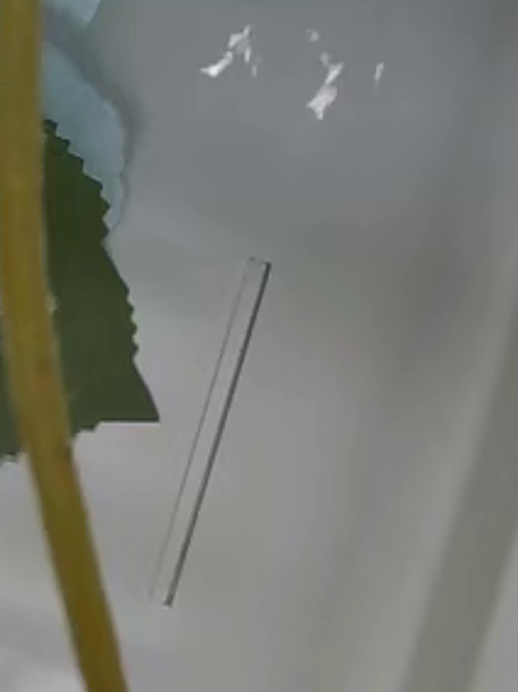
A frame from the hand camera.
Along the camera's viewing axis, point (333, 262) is 20.7 cm out.
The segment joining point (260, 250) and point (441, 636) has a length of 8.8 cm.
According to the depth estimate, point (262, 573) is 19.9 cm from the camera.
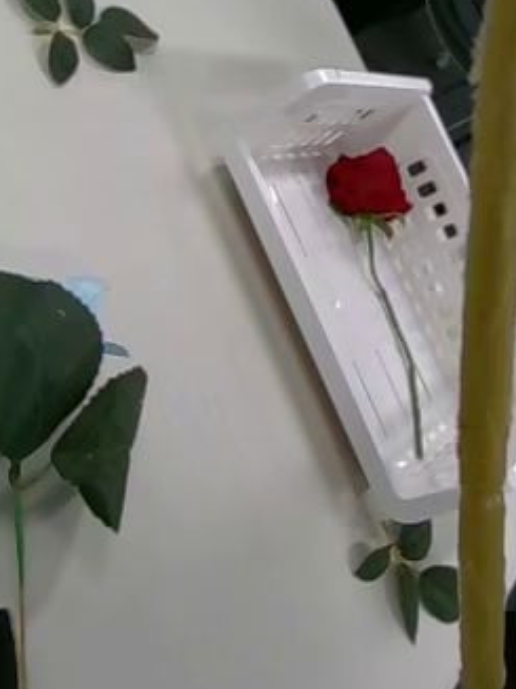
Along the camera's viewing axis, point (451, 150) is 84.4 cm out.
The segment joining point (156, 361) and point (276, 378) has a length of 12.9 cm.
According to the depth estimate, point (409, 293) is 87.7 cm from the camera.
